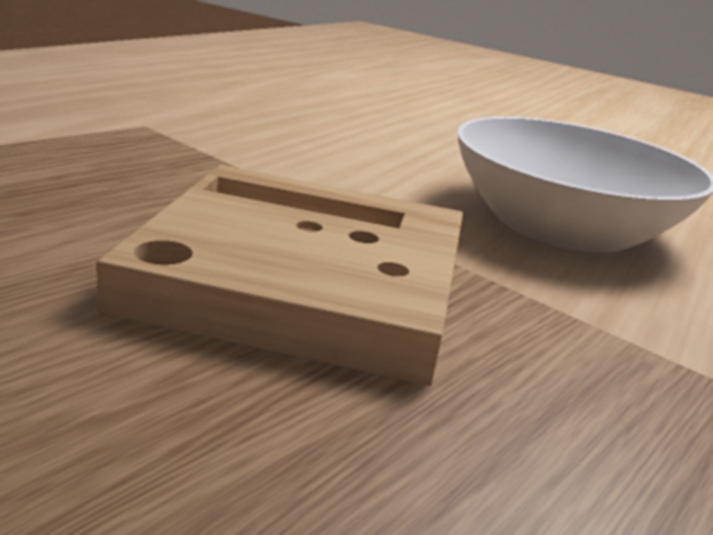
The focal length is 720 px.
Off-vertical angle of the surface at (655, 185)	35 degrees
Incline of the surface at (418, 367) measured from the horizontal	90 degrees
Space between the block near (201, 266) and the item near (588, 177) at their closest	3 cm
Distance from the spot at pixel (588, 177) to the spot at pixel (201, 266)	28 cm
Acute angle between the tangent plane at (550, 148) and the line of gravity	32 degrees
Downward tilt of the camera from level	25 degrees
